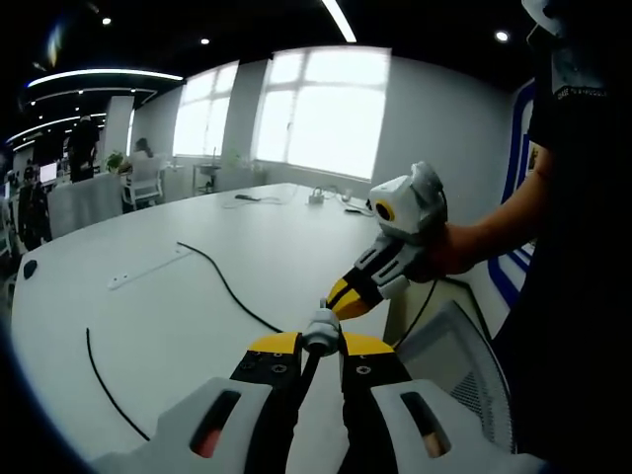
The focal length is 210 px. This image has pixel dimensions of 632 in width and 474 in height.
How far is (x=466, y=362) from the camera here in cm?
18.5

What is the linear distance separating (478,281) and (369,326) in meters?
2.406

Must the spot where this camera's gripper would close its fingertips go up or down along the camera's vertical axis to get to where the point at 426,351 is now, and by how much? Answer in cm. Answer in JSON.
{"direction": "down", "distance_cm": 12.0}

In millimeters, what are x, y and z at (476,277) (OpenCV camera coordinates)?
(1950, 478, 2035)

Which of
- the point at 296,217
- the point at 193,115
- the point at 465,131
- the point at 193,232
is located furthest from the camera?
the point at 193,115

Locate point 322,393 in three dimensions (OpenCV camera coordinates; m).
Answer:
(0.004, 0.236, 0.257)

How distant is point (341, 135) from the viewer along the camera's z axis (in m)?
2.440

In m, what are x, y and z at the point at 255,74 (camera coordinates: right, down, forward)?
(-1.083, -2.772, 2.571)

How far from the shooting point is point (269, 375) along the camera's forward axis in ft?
0.225

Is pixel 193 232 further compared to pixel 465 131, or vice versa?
pixel 465 131

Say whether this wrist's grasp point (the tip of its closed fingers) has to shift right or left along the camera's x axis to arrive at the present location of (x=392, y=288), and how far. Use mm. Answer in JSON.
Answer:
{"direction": "right", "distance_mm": 74}

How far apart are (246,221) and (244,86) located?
10.698 ft

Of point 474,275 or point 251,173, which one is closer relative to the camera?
point 251,173

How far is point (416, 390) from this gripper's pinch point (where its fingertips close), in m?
0.070

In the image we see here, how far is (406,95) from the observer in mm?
1894

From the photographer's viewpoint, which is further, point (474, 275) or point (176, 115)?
point (176, 115)

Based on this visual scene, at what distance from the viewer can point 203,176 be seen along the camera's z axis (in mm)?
3095

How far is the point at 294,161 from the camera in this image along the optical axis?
2805 millimetres

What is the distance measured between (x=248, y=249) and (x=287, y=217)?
0.417 meters

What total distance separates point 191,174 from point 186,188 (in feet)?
0.910

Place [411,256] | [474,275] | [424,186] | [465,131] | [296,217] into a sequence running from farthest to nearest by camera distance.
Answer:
[474,275] > [465,131] > [296,217] > [411,256] > [424,186]

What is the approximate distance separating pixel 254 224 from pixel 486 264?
241.7 centimetres

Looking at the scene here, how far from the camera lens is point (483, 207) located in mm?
1878

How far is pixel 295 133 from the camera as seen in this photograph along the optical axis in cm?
267.9

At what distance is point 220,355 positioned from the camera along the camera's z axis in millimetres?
284

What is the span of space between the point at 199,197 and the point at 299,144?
1942 millimetres

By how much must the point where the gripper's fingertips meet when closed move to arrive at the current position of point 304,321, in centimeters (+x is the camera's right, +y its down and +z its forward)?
(-3.5, 11.0, 29.2)
